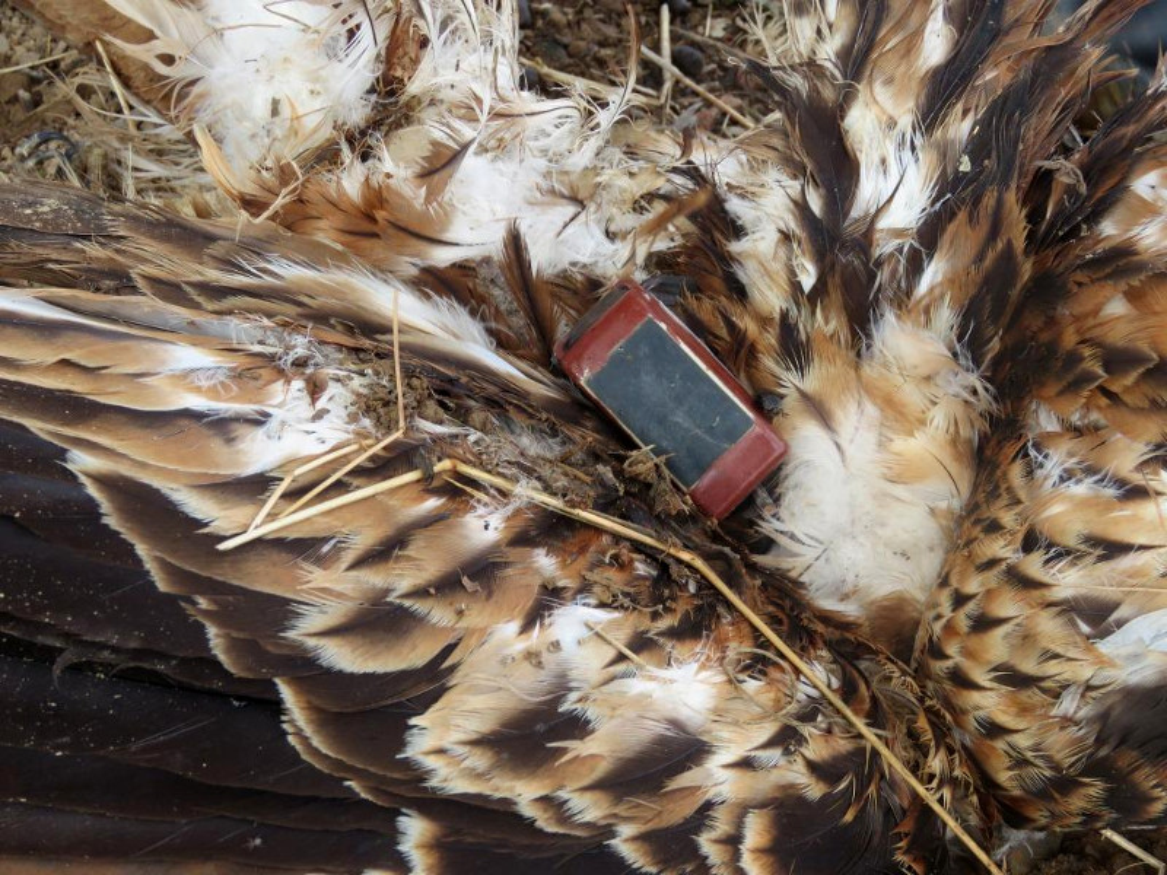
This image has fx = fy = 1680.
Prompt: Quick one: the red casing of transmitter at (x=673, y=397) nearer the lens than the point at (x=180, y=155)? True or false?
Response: true

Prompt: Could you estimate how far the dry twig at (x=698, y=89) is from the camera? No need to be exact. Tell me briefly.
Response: About 51 cm from the camera.

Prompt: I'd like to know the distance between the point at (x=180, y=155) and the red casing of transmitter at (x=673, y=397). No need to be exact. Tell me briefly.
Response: Close to 16 cm.

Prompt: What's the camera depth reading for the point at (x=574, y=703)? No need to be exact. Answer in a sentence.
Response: Its depth is about 35 cm.

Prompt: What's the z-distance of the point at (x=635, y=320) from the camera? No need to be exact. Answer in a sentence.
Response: I'd estimate 38 cm.

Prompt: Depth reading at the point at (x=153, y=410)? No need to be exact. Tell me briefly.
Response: Roughly 34 cm from the viewpoint.

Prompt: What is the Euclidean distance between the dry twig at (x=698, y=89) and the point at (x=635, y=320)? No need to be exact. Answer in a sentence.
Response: It's about 15 cm.

